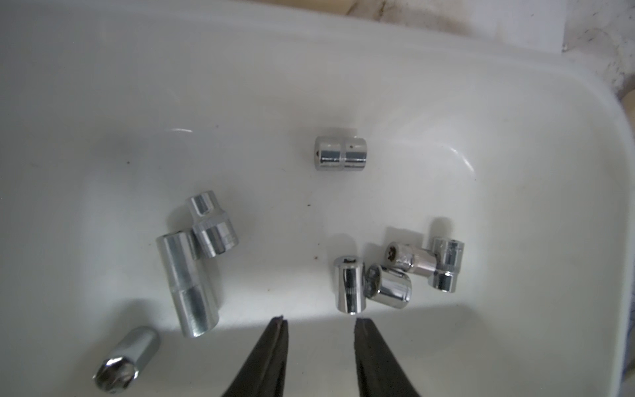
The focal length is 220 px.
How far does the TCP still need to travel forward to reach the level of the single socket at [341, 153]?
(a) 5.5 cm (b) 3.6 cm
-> a
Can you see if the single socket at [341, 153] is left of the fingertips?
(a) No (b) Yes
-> a
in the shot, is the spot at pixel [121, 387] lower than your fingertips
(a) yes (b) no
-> a
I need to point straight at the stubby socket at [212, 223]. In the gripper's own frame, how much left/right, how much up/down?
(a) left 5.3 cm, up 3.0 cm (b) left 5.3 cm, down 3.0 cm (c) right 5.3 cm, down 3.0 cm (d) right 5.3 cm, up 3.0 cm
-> a
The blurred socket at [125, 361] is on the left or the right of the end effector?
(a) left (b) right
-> a
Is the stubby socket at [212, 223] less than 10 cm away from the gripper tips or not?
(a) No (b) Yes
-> b
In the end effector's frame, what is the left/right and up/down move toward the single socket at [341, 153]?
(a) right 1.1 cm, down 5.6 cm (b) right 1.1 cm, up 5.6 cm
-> b
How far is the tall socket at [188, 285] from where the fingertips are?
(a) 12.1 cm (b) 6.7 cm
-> b
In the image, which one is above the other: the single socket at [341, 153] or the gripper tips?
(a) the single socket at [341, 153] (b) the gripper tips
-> a
